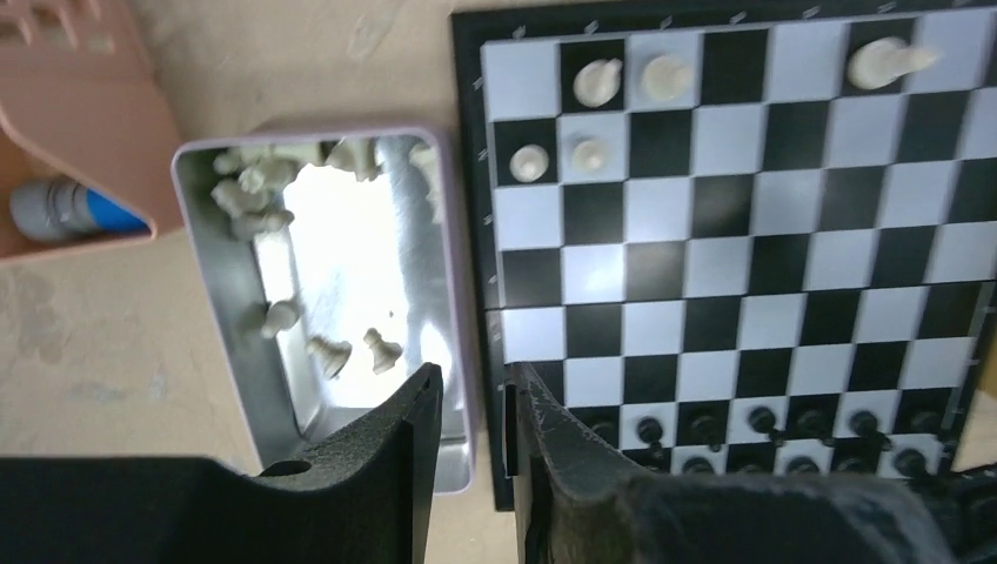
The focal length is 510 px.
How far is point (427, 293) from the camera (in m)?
0.280
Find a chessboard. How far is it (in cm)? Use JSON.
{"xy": [731, 214], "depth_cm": 24.8}
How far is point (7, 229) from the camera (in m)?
0.240
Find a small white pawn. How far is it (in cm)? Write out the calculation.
Pixel: (281, 311)
Edges: (260, 327), (298, 306)
Size in the image = sqrt((298 - 260)**2 + (327 - 306)**2) = 43 px
Actual size ~ 2.2 cm
Distance from the camera = focal length * actual size / size in the image = 510 * 2.2 / 43 = 26.1 cm
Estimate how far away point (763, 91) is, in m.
0.227
